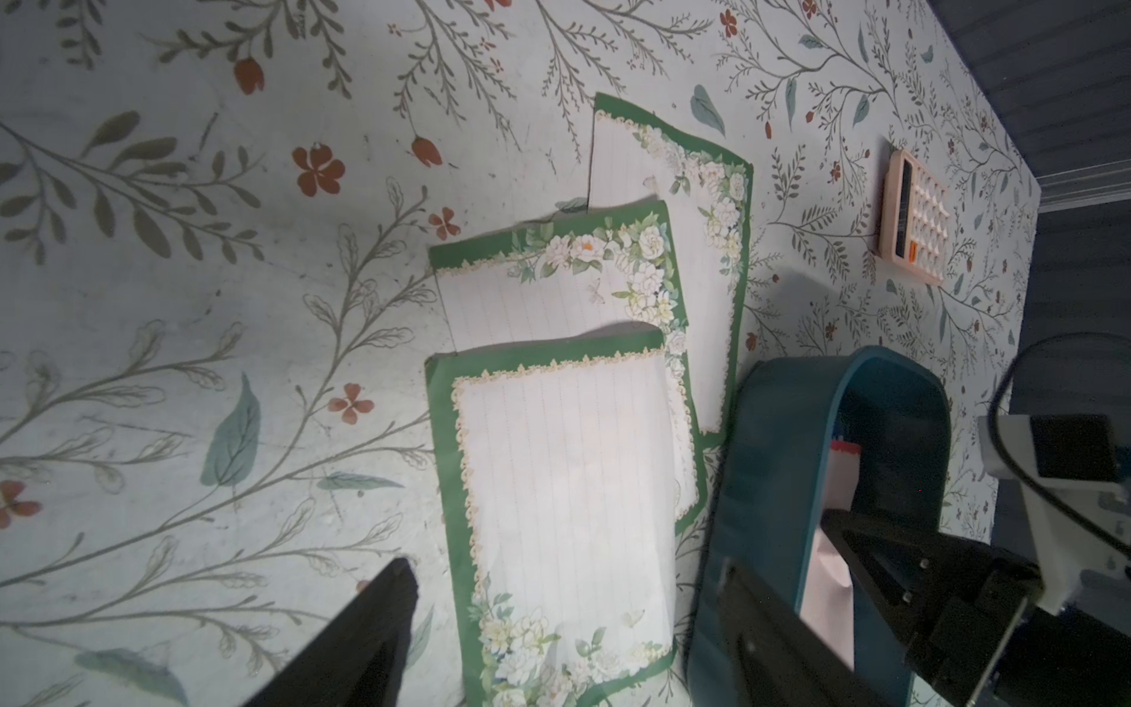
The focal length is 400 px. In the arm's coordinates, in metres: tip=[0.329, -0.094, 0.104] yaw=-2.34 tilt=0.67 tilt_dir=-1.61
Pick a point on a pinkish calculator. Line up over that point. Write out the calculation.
Pinkish calculator: pixel (914, 220)
Where the gripper would land: (461, 472)
Error right in the image ≈ 0.379 m
Error up in the image ≈ 0.145 m
Image right, in the arm's axes = (cos(yaw), sin(yaw)) = (cos(-2.34), sin(-2.34)) = (-0.696, -0.718)
Image up, in the arm's axes = (-sin(yaw), cos(yaw)) = (0.718, -0.696)
Move = error right × image right + error up × image up = 0.379 × (-0.696, -0.718) + 0.145 × (0.718, -0.696) = (-0.160, -0.373) m
Goal = tip + move = (0.329, -0.094) + (-0.160, -0.373) = (0.169, -0.467) m
Distance to move = √((-0.160)² + (-0.373)²) = 0.406 m
Lined up before the move (within 0.02 m)? 0.406 ≥ 0.02, so no
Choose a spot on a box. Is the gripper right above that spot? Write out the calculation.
Box: pixel (770, 459)
Where the gripper would land: (461, 472)
Error right in the image ≈ 0.163 m
Error up in the image ≈ -0.010 m, after correcting for the viewing angle (in raw pixels, the point is above the landing spot)
Image right, in the arm's axes = (cos(yaw), sin(yaw)) = (cos(-2.34), sin(-2.34)) = (-0.696, -0.718)
Image up, in the arm's axes = (-sin(yaw), cos(yaw)) = (0.718, -0.696)
Move = error right × image right + error up × image up = 0.163 × (-0.696, -0.718) + (-0.010) × (0.718, -0.696) = (-0.121, -0.110) m
Goal = tip + move = (0.329, -0.094) + (-0.121, -0.110) = (0.208, -0.204) m
Distance to move = √((-0.121)² + (-0.110)²) = 0.164 m
Lined up (within 0.02 m)? 0.164 ≥ 0.02, so no
